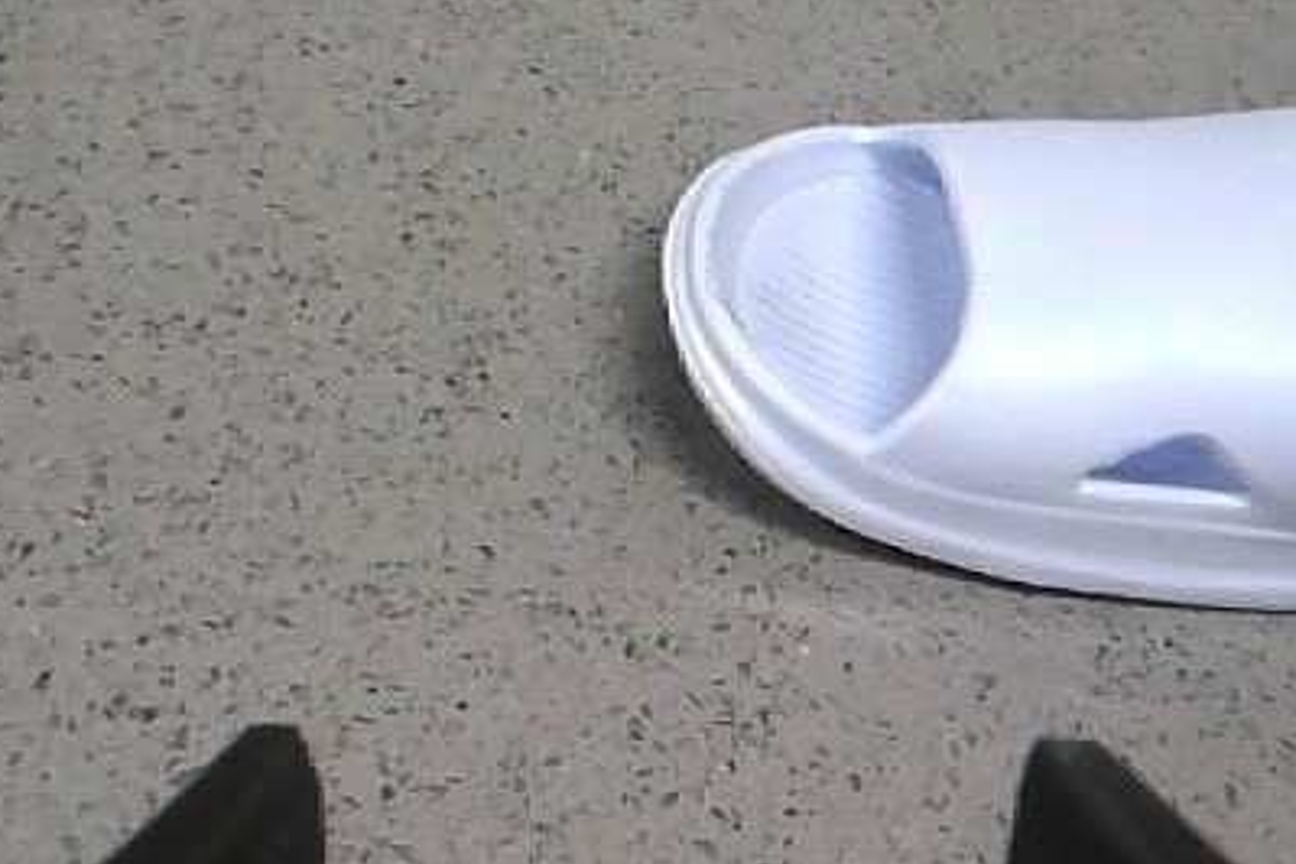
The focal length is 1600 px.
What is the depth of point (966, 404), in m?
0.264
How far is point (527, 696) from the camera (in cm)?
25.2
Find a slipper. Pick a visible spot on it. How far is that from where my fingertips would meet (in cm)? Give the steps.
Where the fingertips would meet: at (675, 845), depth ≈ 11.6 cm
Slipper: at (1115, 358), depth ≈ 26.9 cm
Ahead = object depth - fingertip depth = 26.9 - 11.6 = 15.3 cm
Right of the fingertips ≈ 7.3 cm
Down from the fingertips ≈ -3.8 cm
Total distance = √(ahead² + right² + down²) = √(15.3² + 7.3² + (-3.8)²) = 17.4 cm
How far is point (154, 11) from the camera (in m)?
0.320
